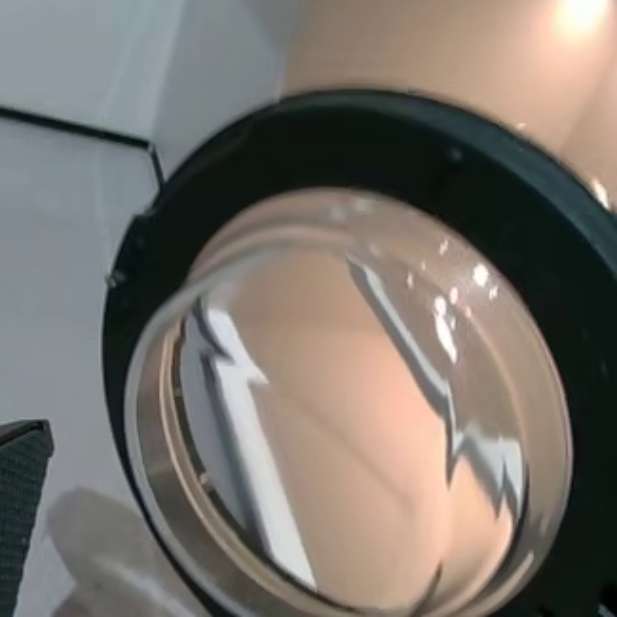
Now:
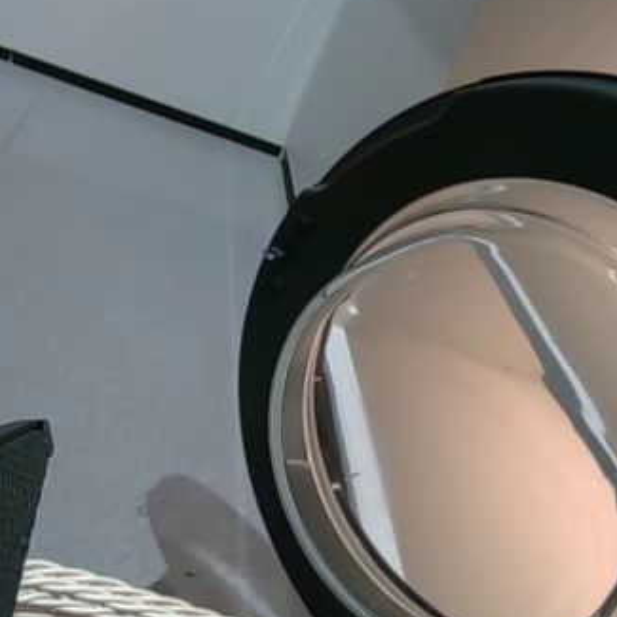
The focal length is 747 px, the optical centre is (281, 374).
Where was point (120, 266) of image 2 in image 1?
out of view
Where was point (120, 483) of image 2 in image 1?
hidden
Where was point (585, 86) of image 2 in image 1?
[366, 103]
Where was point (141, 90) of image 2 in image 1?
out of view
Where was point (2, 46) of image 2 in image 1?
out of view
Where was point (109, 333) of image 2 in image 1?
out of view
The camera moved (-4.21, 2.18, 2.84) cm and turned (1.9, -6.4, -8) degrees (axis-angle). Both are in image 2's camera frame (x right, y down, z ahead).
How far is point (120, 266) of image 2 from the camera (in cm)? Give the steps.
Same point in image 1: out of view, so can't triangulate
Estimated depth ≈ 118.5 cm
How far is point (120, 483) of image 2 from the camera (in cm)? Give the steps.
Same point in image 1: hidden, so can't triangulate
Estimated depth ≈ 84.4 cm
